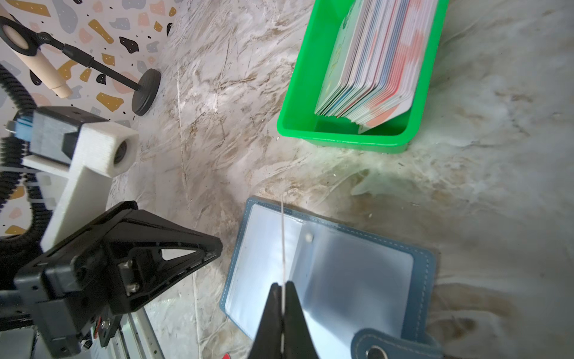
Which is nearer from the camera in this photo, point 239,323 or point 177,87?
point 239,323

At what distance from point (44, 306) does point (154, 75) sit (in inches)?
19.75

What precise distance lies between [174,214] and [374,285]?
10.92 inches

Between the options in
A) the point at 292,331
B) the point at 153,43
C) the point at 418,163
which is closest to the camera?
the point at 292,331

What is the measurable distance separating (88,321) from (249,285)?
4.38 inches

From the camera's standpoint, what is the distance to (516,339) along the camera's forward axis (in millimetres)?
97

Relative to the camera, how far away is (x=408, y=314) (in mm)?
119

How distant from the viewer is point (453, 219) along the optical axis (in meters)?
0.119

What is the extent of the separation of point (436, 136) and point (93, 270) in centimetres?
23.8

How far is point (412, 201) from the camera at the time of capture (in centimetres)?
13.3

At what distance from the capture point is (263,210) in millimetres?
199

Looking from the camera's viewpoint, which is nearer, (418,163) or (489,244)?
(489,244)

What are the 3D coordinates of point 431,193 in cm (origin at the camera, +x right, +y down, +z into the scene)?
(9.0, 0.8, 12.8)

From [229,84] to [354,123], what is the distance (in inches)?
8.13

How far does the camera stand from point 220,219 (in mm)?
234

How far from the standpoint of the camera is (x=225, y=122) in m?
0.277

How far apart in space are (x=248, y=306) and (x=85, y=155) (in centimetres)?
16.3

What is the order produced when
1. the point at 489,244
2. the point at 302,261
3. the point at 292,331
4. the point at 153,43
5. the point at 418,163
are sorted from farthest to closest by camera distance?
the point at 153,43 > the point at 302,261 > the point at 418,163 > the point at 489,244 > the point at 292,331

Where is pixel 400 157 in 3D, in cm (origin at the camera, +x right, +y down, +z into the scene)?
(7.9, -1.5, 14.3)

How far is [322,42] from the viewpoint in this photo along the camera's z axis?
0.181 meters

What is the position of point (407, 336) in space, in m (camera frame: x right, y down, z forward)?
(0.069, 0.083, 0.117)

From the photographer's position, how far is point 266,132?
0.225 meters

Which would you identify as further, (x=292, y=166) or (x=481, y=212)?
(x=292, y=166)
